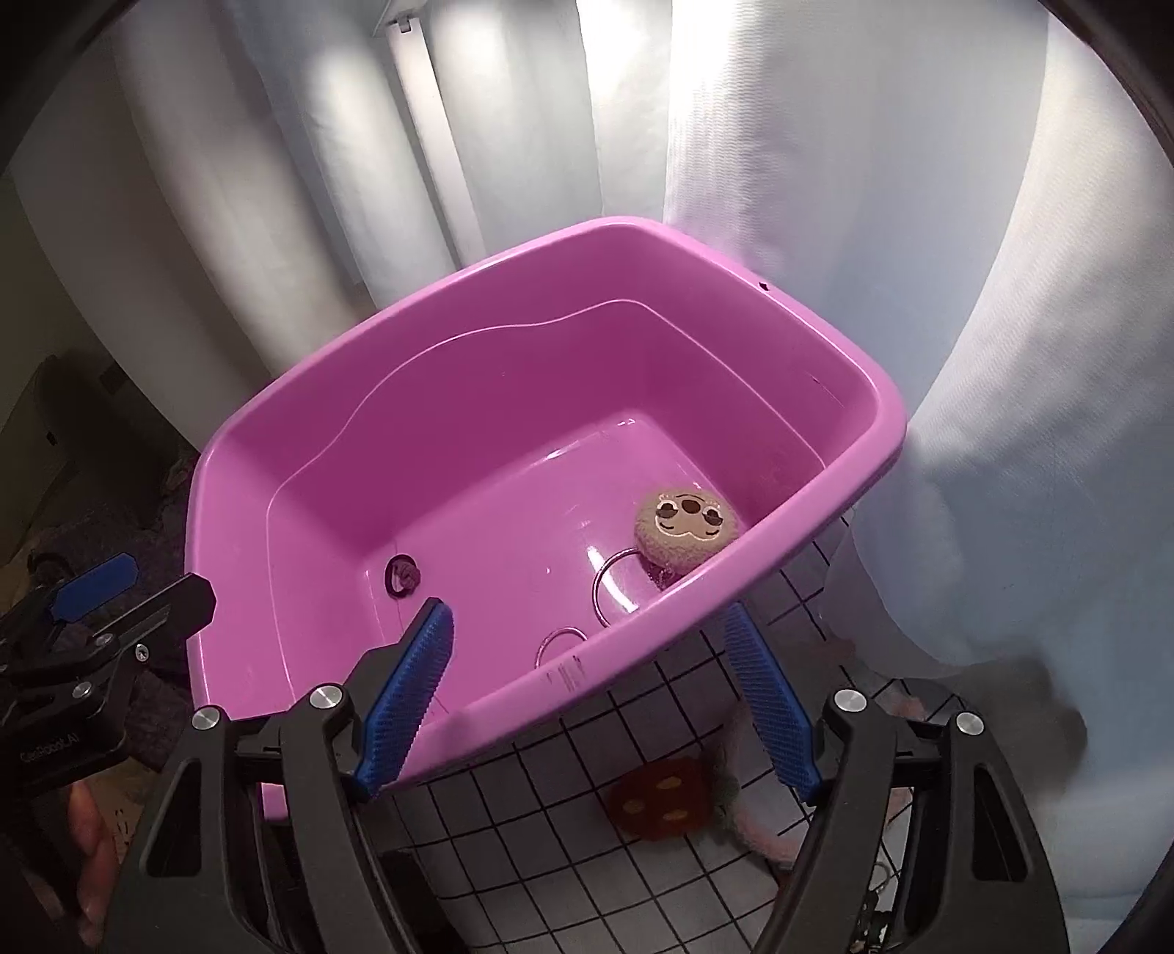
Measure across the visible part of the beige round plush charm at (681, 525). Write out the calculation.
Real size ≈ 7.0 cm
Edges: (642, 554), (720, 497)
Size in the image = √((720 - 642)² + (554 - 497)²) = 97 px
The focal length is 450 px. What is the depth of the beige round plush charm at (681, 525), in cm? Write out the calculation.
Depth = focal length · real size / size in the image = 450 · 7.0 / 97 = 32.5 cm
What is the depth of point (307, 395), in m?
0.250
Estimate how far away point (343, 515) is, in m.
0.326
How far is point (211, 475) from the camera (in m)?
0.212
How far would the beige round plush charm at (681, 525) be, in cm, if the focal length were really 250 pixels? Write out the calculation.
Depth = focal length · real size / size in the image = 250 · 7.0 / 97 = 18.0 cm
